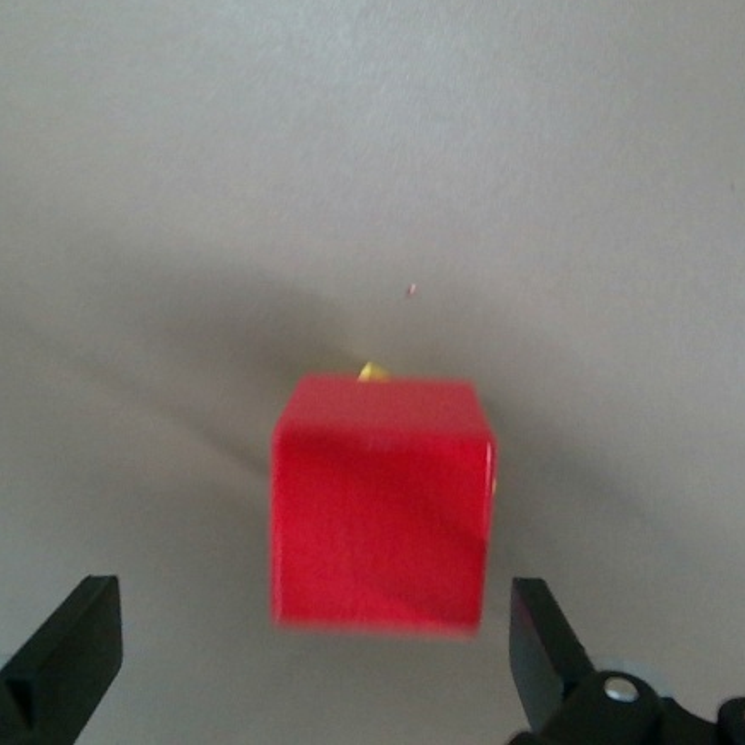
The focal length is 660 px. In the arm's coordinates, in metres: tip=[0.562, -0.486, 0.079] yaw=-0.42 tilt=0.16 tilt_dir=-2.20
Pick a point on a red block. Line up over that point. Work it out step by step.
Red block: at (381, 484)
Where the gripper would land: (317, 592)
Offset right in the picture ≈ 0.017 m
Offset up in the picture ≈ 0.031 m
Picture right, in the arm's axes = (cos(yaw), sin(yaw)) = (cos(-0.42), sin(-0.42)) = (0.913, -0.408)
Picture up, in the arm's axes = (-sin(yaw), cos(yaw)) = (0.408, 0.913)
Move = offset right × picture right + offset up × picture up = 0.017 × (0.913, -0.408) + 0.031 × (0.408, 0.913) = (0.028, 0.021) m
Target = tip + move = (0.562, -0.486) + (0.028, 0.021) = (0.590, -0.465) m
Distance to move = √(0.028² + 0.021²) = 0.035 m
Already lined up (within 0.02 m)? 0.035 ≥ 0.02, so no
